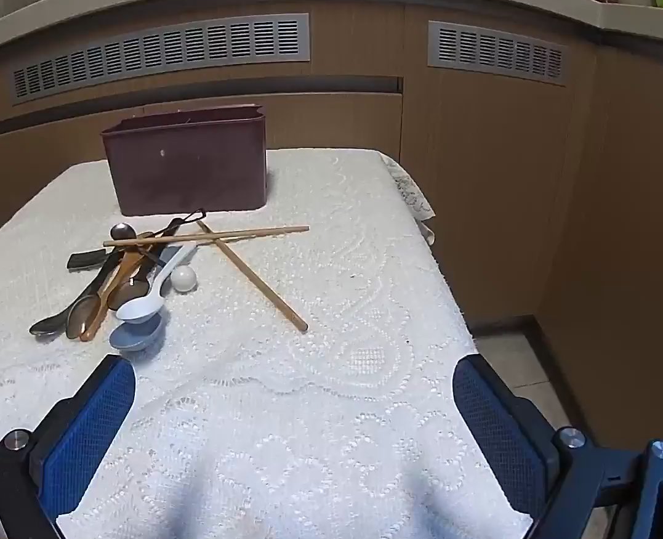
The camera sees the point at x=482, y=206 at a depth of 28 inches.
Straight-line distance, the point at x=201, y=201 to the point at x=353, y=284: 8 inches.
From the camera's viewpoint, the closer of the point at x=291, y=289 and the point at x=258, y=525 is the point at x=258, y=525.
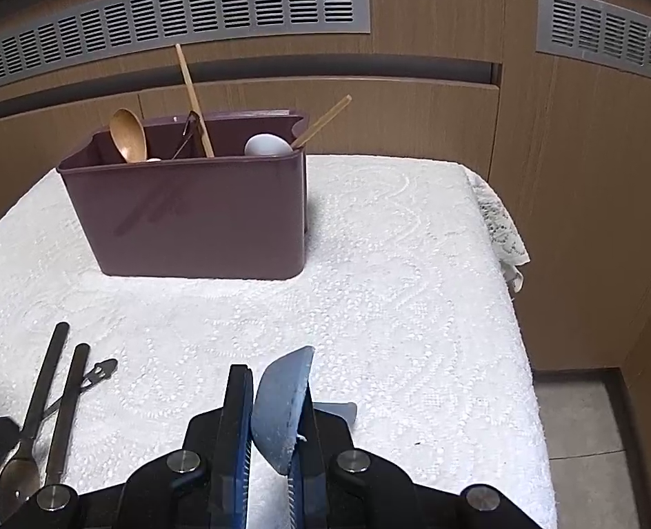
The camera sees the point at x=114, y=363 at a depth of 10 inches.
Straight-line distance, the point at x=114, y=363 to the point at x=294, y=293: 6 inches.
From the camera's viewpoint, the closer of the point at x=439, y=276 and the point at x=98, y=205 is the point at x=98, y=205.
